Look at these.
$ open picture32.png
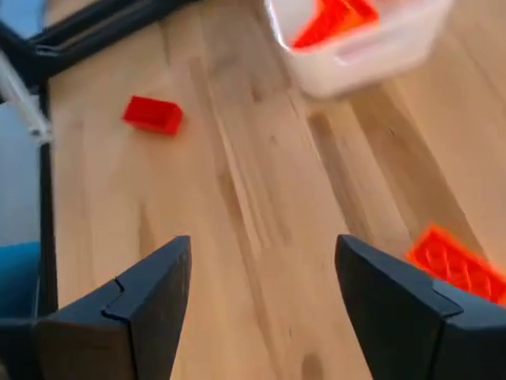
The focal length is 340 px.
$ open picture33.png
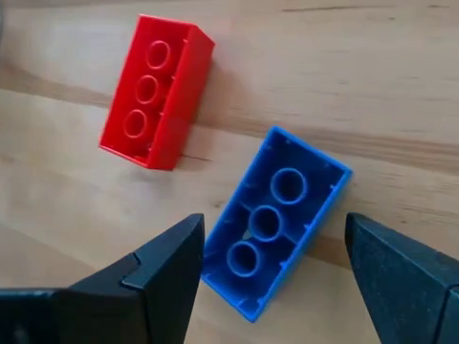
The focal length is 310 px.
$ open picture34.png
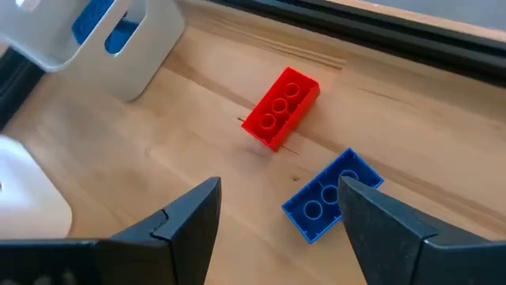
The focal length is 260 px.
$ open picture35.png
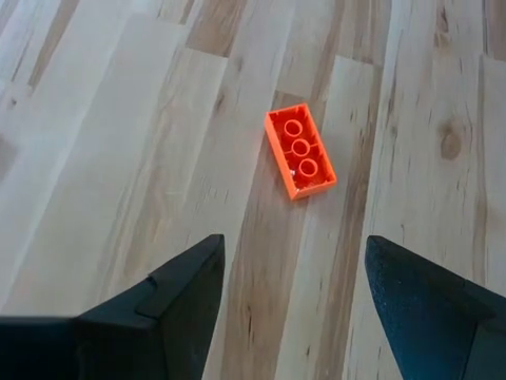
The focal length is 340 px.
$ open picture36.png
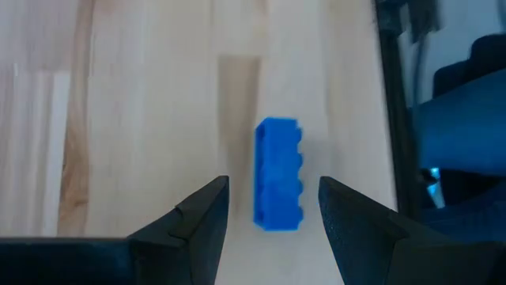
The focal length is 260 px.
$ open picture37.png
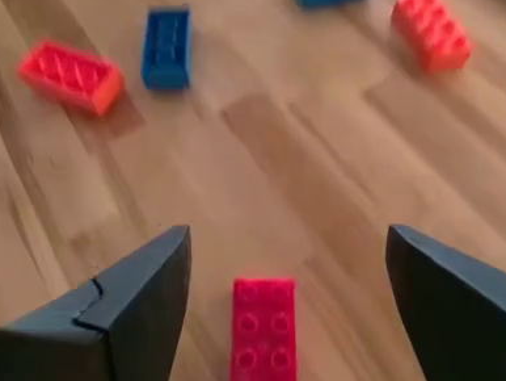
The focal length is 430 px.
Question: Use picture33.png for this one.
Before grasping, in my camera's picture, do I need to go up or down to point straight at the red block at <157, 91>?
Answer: Up.

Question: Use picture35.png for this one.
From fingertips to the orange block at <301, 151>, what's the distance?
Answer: 15 cm.

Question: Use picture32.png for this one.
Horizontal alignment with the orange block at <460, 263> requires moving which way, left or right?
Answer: Right.

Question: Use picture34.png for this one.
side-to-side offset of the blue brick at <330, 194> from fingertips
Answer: 4 cm to the right.

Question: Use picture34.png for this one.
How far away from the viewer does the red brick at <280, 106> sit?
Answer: 21 cm.

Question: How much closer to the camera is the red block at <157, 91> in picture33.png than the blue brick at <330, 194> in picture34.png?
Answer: 4 cm.

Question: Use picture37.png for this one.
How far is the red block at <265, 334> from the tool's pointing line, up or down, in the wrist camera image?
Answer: 9 cm down.

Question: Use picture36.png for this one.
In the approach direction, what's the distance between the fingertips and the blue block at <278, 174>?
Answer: 4 cm.

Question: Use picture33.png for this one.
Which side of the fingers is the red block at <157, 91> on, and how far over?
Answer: 5 cm to the left.

